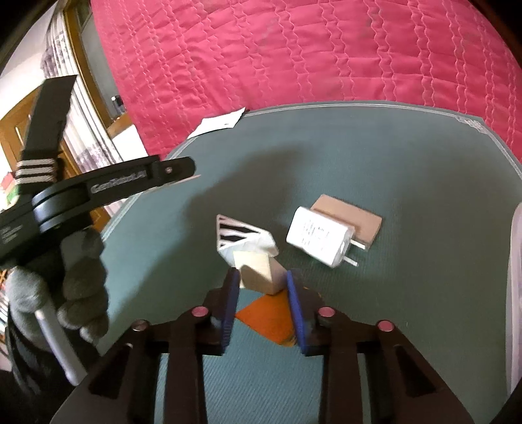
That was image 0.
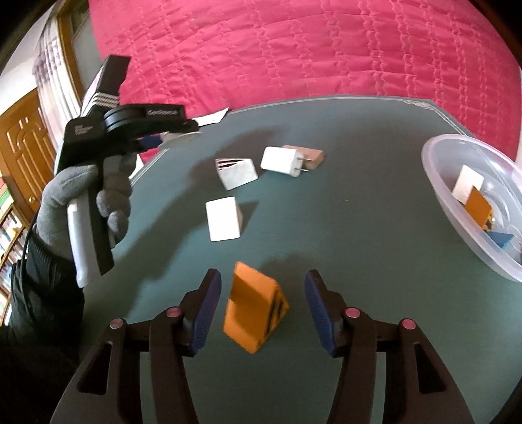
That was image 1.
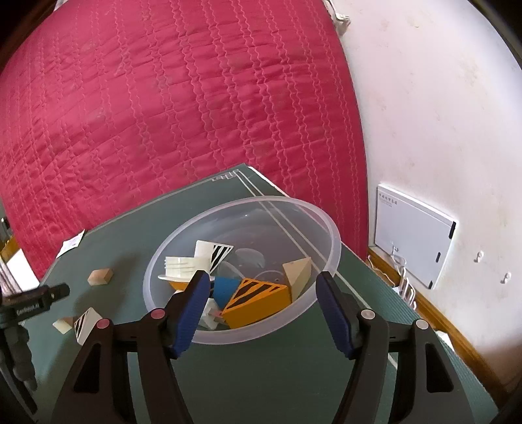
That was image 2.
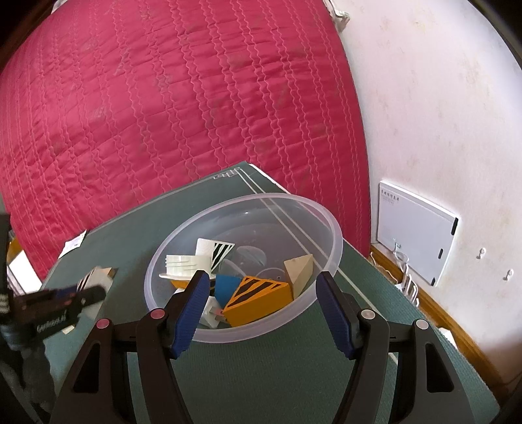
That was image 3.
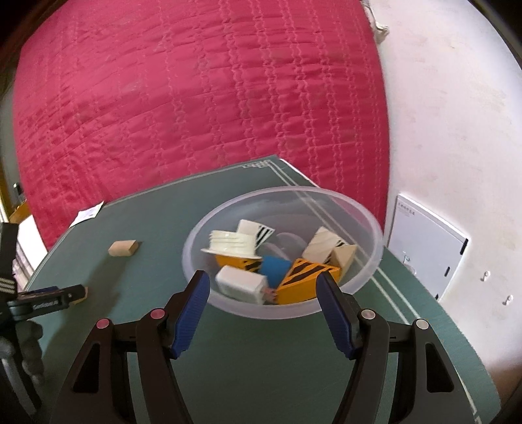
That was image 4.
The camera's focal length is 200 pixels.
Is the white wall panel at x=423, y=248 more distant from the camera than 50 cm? yes
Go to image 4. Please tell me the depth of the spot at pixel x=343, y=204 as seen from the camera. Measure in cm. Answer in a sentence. The range from the camera to the spot at pixel x=343, y=204 is 27 cm.
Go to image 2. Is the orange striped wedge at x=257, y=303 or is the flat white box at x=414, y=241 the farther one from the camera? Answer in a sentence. Of the pair the orange striped wedge at x=257, y=303 and the flat white box at x=414, y=241, the one farther out is the flat white box.
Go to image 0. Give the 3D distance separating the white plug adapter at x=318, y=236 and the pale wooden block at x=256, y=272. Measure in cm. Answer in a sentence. In the real scene, the white plug adapter at x=318, y=236 and the pale wooden block at x=256, y=272 are separated by 5 cm, point to point.
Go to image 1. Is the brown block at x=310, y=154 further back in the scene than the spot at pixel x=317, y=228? yes
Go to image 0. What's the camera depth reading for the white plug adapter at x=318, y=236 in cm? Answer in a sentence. The picture puts the white plug adapter at x=318, y=236 at a depth of 13 cm.
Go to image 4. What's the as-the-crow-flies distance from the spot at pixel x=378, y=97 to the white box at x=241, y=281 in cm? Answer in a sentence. distance from the spot at pixel x=378, y=97 to the white box at x=241, y=281 is roughly 84 cm
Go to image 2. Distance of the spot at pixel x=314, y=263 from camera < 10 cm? no
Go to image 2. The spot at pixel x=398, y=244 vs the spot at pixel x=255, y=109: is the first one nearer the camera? no
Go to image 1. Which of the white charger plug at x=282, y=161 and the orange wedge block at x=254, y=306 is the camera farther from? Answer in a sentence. Comparing how far the white charger plug at x=282, y=161 and the orange wedge block at x=254, y=306 are from the camera, the farther is the white charger plug.
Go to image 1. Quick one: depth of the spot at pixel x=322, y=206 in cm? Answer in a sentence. From where the picture was taken, the spot at pixel x=322, y=206 is about 19 cm away.
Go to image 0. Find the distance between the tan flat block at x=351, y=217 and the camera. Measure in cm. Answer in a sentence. The camera sees the tan flat block at x=351, y=217 at a depth of 15 cm.
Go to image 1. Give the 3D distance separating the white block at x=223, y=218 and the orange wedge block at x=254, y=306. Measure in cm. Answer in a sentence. As the crow flies, the white block at x=223, y=218 to the orange wedge block at x=254, y=306 is 10 cm.
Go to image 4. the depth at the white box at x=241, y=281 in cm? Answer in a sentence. Looking through the camera, the white box at x=241, y=281 is about 17 cm away.
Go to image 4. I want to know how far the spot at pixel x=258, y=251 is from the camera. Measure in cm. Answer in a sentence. Relative to the camera, the spot at pixel x=258, y=251 sits at a depth of 25 cm.
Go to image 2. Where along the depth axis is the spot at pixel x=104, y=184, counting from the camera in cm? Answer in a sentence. Seen from the camera, the spot at pixel x=104, y=184 lies at a depth of 52 cm.
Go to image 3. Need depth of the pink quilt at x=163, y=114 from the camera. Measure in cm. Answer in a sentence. Measured from the camera, the pink quilt at x=163, y=114 is 50 cm away.
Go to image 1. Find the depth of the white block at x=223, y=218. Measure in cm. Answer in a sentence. The picture puts the white block at x=223, y=218 at a depth of 19 cm.
